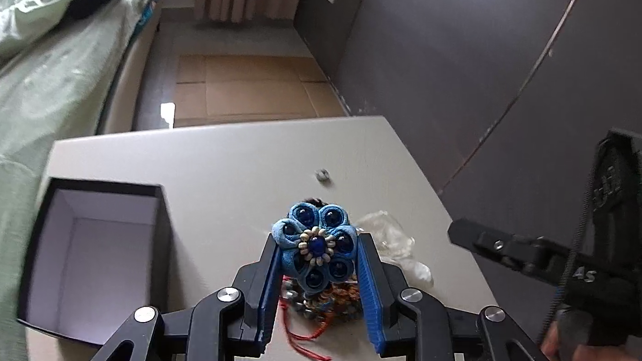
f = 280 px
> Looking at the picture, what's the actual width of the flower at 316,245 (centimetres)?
1.4 cm.
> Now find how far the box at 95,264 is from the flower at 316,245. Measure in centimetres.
19.1 cm.
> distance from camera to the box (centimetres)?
16.4 cm.
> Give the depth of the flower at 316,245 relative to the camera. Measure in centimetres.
10.8 cm.
